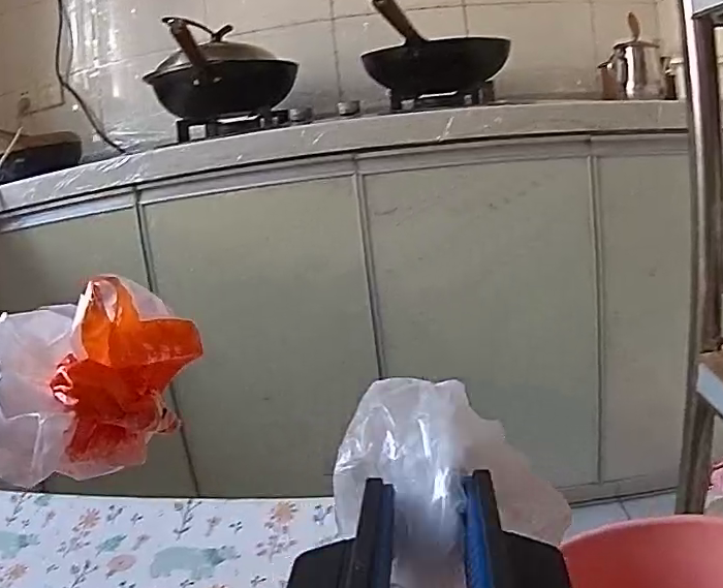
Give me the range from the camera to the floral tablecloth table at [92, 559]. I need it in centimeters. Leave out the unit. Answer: 43.6
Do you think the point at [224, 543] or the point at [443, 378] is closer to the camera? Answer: point at [224, 543]
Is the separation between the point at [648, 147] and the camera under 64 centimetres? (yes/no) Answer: no
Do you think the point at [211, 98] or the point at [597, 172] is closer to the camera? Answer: point at [597, 172]
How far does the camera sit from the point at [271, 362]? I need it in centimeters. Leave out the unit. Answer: 114.8
